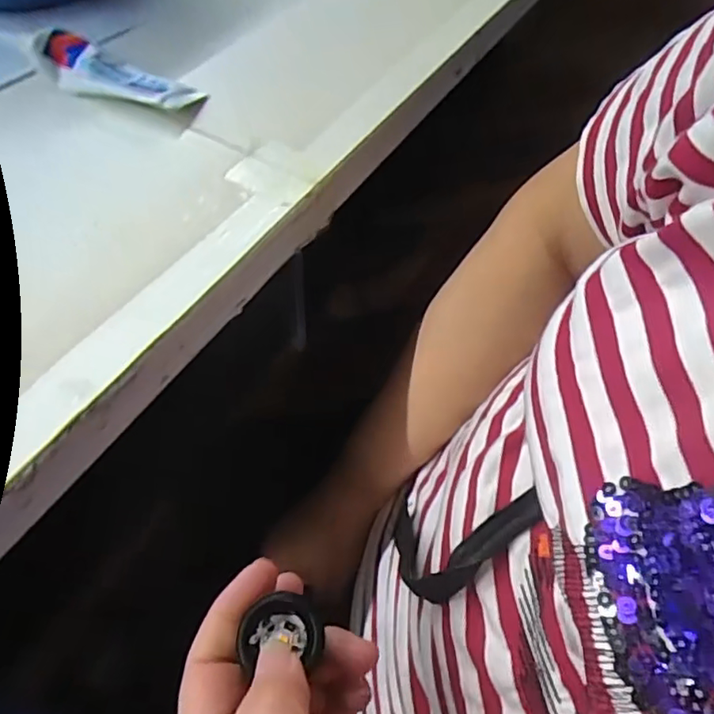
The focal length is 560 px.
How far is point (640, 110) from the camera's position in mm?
251

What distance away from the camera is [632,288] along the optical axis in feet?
0.637

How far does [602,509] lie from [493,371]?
0.176 metres

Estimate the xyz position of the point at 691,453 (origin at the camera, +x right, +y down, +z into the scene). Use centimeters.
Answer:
(9.5, 2.8, 16.0)

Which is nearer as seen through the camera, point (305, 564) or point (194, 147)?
point (194, 147)

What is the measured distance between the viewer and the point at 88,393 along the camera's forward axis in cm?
23.5

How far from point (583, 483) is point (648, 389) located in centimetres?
3.6

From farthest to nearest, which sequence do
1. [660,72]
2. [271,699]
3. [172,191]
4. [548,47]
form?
[548,47]
[172,191]
[660,72]
[271,699]

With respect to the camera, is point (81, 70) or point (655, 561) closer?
point (655, 561)

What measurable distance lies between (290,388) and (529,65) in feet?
2.388

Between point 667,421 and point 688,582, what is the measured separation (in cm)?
4.5

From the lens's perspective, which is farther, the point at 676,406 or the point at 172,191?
the point at 172,191

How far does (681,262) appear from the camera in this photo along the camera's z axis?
7.03 inches

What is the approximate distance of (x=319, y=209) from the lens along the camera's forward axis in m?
0.328

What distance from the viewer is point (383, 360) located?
1.143 m

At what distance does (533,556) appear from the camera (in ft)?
0.724

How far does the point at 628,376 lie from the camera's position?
182mm

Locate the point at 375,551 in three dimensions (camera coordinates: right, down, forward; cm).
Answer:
(1.1, 11.7, 33.8)

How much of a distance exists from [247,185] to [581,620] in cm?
26.0

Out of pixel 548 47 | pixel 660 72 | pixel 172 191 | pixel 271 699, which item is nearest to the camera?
pixel 271 699

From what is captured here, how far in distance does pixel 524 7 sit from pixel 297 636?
51.7 centimetres

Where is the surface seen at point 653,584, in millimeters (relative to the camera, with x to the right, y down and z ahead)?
(84, 64, 158)

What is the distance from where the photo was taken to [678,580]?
155mm
